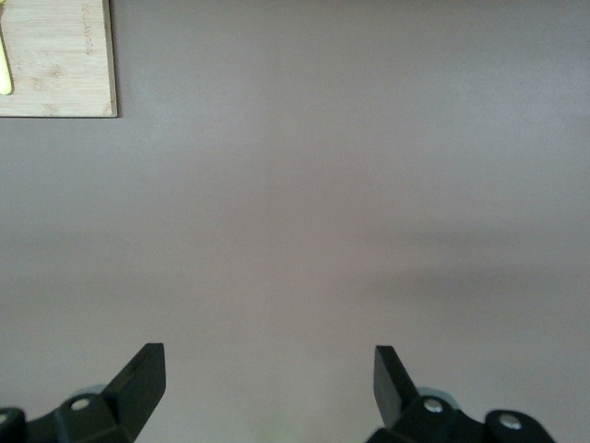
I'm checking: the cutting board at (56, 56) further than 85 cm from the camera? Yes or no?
no

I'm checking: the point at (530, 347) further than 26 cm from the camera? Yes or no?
yes

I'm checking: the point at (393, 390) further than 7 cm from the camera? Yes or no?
yes

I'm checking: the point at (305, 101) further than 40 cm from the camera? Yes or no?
yes

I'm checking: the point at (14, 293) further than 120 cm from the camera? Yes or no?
no

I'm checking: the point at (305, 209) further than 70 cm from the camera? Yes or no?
no

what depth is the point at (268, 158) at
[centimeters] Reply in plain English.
In this image, the depth of the point at (268, 158) is roughly 56 cm.

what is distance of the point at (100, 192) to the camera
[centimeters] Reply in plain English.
The point at (100, 192) lies at roughly 58 cm from the camera.

